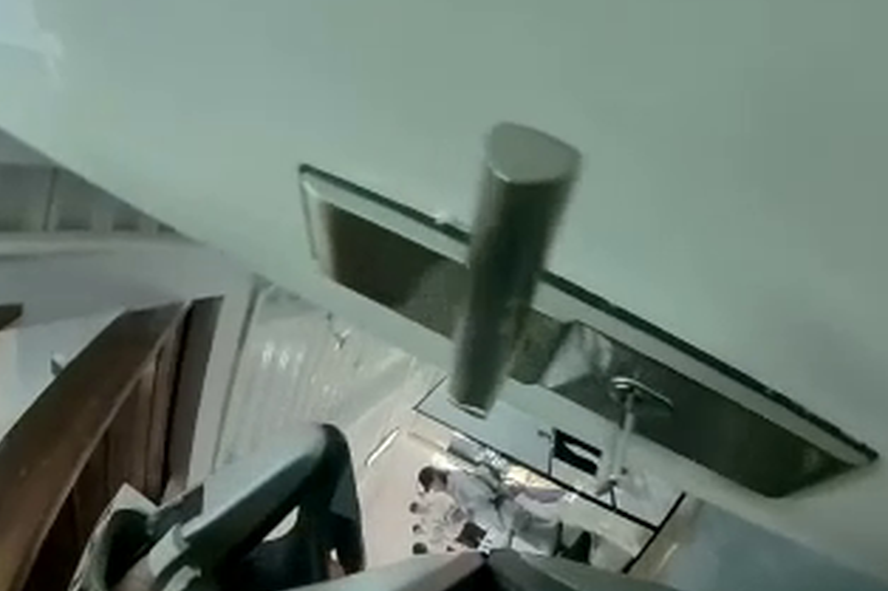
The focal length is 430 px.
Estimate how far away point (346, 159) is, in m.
0.181
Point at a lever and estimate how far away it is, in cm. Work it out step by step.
Pixel: (507, 270)
Edges: (464, 260), (539, 275)
Apparent size = √((539 − 464)² + (275 − 260)²) = 76 px
Real size ≈ 2.0 cm
Distance = focal length × real size ÷ apparent size = 430 × 2.0 ÷ 76 = 11.3 cm
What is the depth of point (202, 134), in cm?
20.3
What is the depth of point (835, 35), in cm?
7.7
